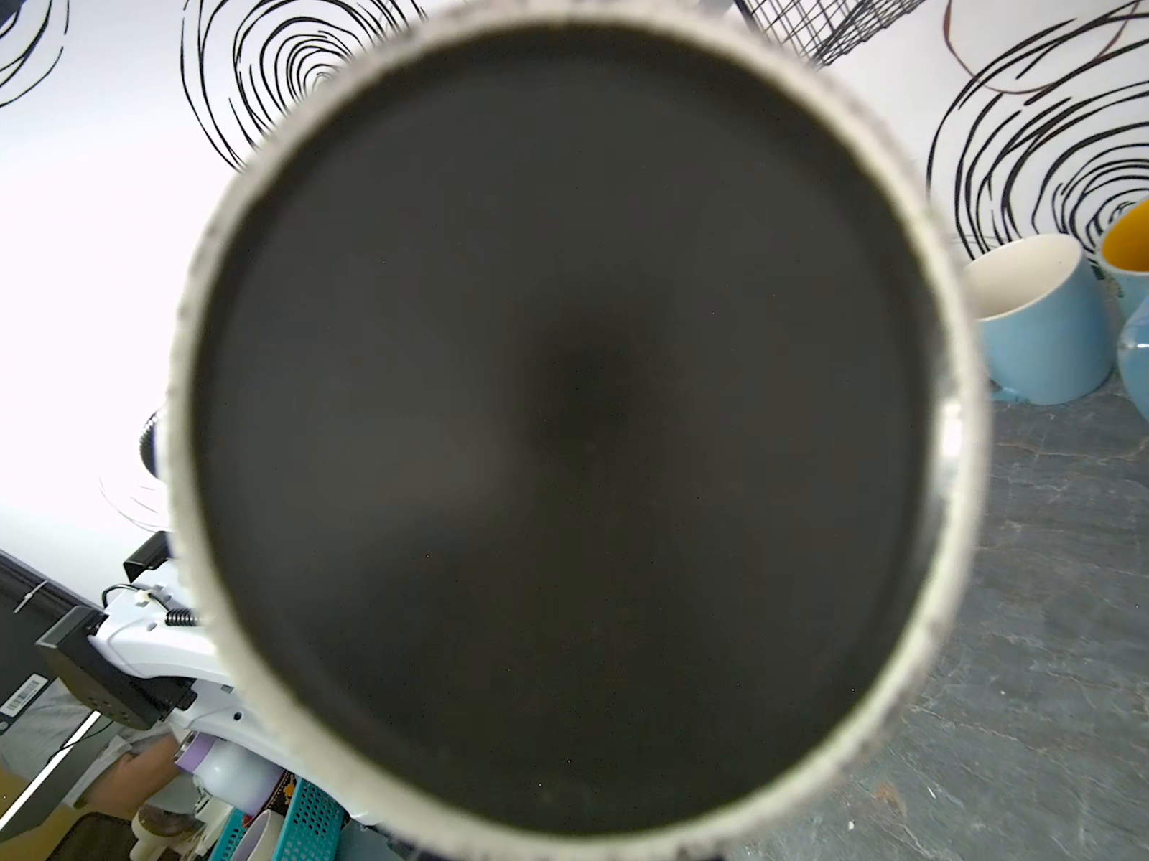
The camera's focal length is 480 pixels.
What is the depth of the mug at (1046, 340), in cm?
34.6
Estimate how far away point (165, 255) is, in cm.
61.2
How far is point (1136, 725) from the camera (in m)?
0.25
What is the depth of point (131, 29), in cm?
57.0
